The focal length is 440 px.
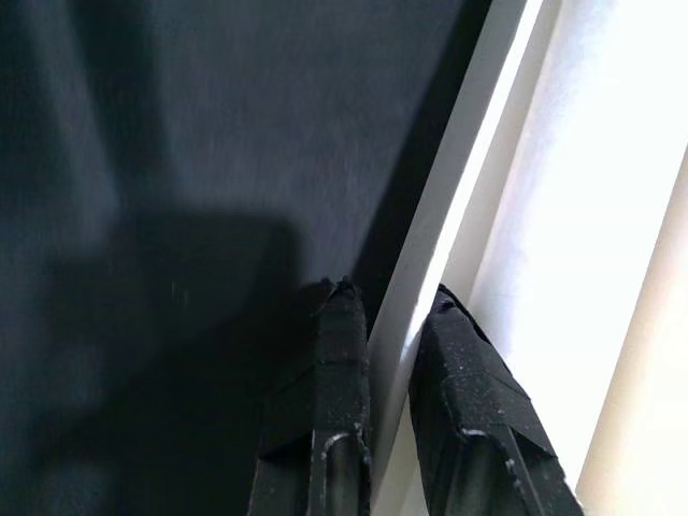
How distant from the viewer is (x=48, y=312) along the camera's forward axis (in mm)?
104

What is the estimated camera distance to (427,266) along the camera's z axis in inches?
3.07

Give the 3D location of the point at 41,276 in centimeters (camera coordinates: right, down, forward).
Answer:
(-7.5, 0.6, 10.5)

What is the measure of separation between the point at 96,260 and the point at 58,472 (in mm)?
51

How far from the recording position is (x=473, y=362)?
69 millimetres

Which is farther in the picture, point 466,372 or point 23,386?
point 23,386

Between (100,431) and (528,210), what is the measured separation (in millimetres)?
119

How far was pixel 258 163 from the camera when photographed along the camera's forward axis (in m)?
0.116

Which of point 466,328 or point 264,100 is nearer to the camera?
point 466,328

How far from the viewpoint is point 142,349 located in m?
0.108

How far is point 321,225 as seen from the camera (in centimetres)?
11.8

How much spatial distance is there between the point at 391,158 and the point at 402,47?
0.034m

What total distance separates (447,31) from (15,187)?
0.123 metres

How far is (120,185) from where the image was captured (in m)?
0.110

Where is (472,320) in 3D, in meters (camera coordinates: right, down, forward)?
(0.024, 0.013, 0.083)

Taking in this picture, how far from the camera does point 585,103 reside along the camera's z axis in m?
0.113

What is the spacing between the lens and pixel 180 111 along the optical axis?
11.4 centimetres

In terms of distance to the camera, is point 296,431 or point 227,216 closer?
point 296,431

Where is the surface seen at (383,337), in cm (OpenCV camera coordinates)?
(0.7, 1.6, 8.5)

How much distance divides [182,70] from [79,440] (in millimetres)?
97

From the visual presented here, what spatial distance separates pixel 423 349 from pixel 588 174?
70mm
